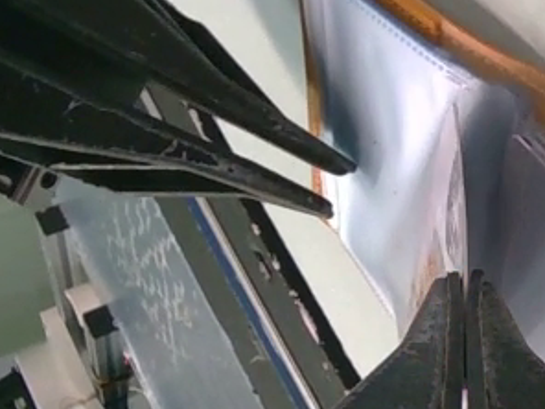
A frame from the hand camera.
what is distance of the point at (x=23, y=168) to the camera
25.1 cm
At what distance from the camera does the point at (x=6, y=297) appear?
198.2 cm
Any idea how far the point at (x=6, y=297) is from the point at (x=194, y=395)?
147.5 cm
What's the z-distance of the point at (x=13, y=231) from the camera?
181.3 cm
For the log: distance between the point at (x=488, y=323) and the point at (x=157, y=258)?
44.1 cm
Depth estimate for the point at (x=157, y=258), please.
54.1 cm
Is the point at (x=488, y=323) set back farther from the camera than the point at (x=464, y=190)? (Y/N)
N
How far off is the point at (x=194, y=395) from whoever took this picture?
60.4 cm
